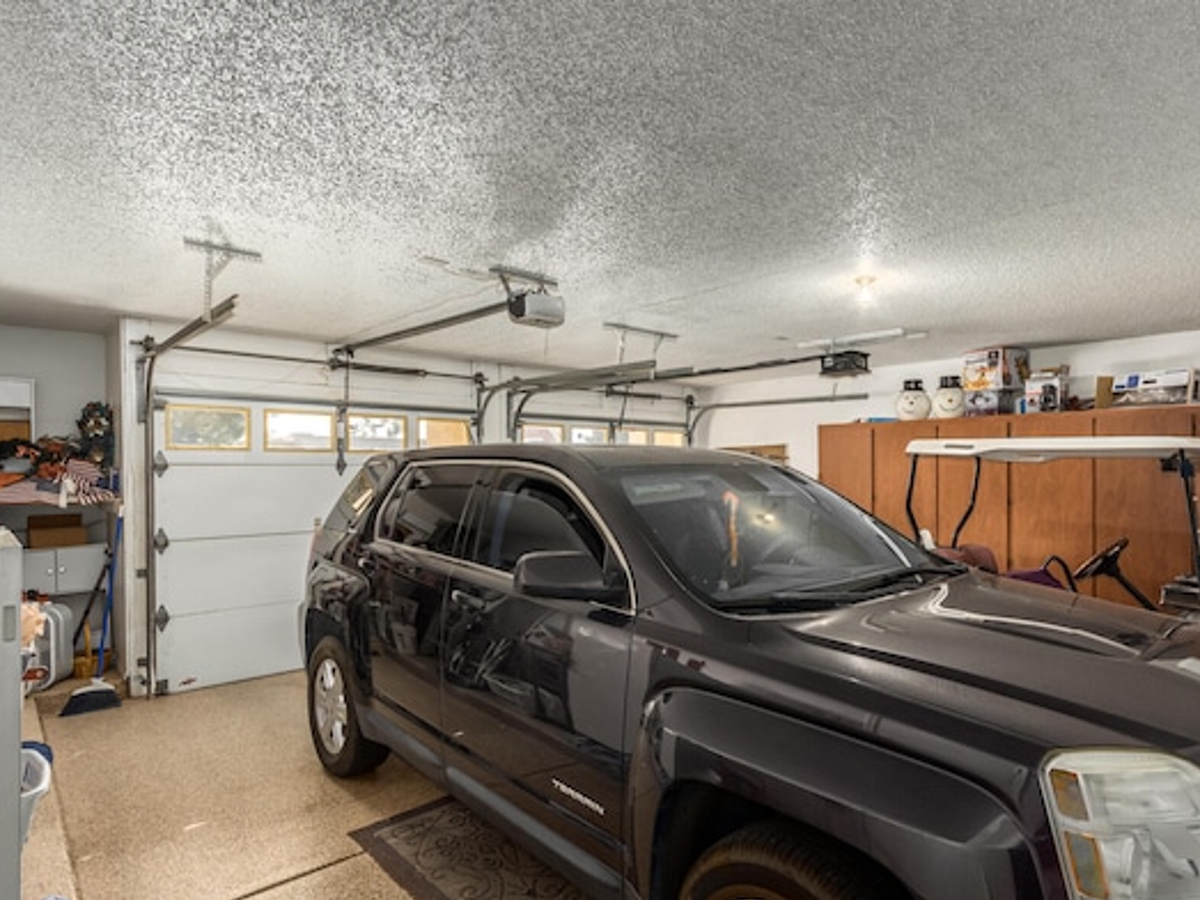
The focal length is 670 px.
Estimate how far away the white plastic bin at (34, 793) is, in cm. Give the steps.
Endpoints: (26, 745), (25, 842)
Real size: about 19.0 cm
Size in the image = sqrt((26 - 25)^2 + (842 - 745)^2) = 97 px
Distance from the camera = focal length * real size / size in the image = 670 * 19.0 / 97 = 131.2 cm
